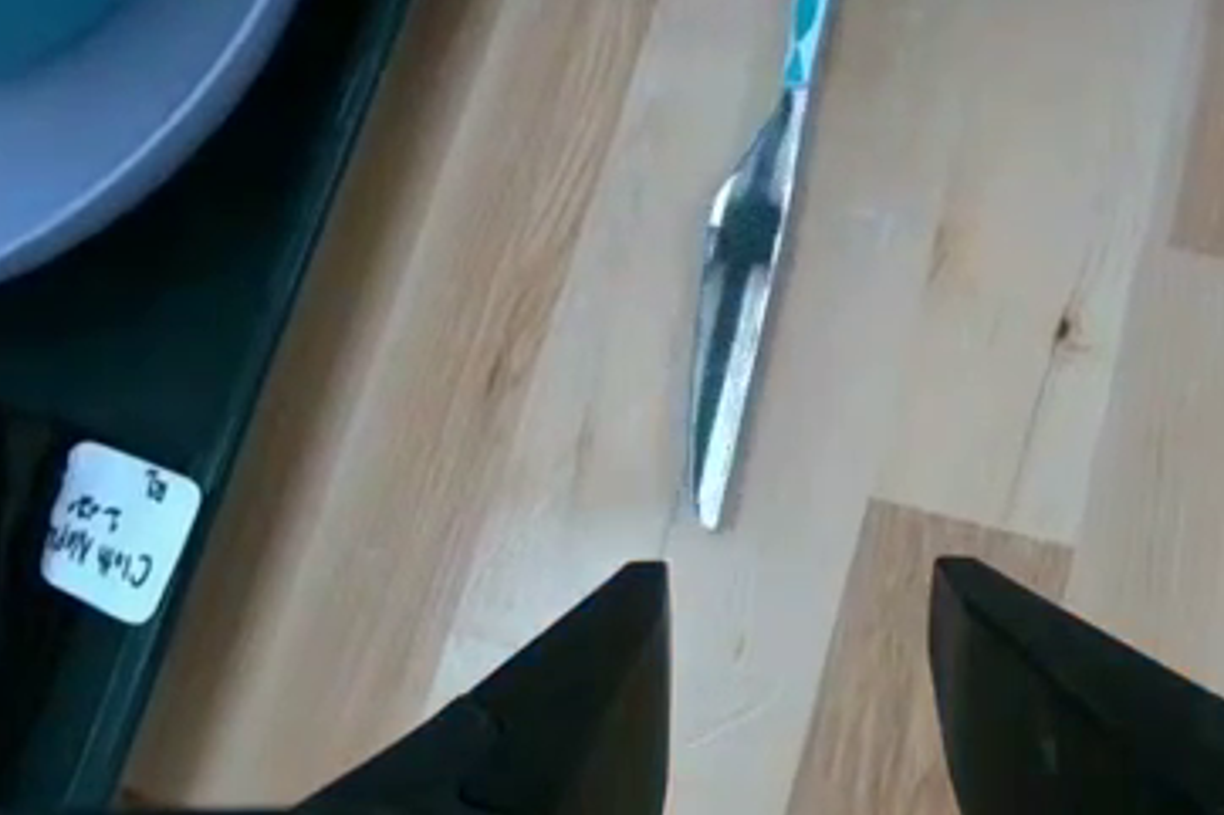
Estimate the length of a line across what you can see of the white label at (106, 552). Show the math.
Actual size ≈ 3.7 cm
Opposite edges: (88, 602), (142, 460)
Size in the image = √((142 − 88)² + (602 − 460)²) = 152 px
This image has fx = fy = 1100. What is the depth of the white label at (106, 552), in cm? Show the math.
Depth = focal length × actual size ÷ size in the image = 1100 × 3.7 ÷ 152 = 26.8 cm
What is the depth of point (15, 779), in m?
0.269
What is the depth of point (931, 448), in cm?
25.8
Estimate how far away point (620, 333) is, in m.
0.279
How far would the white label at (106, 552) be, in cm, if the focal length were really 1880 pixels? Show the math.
Depth = focal length × actual size ÷ size in the image = 1880 × 3.7 ÷ 152 = 45.8 cm
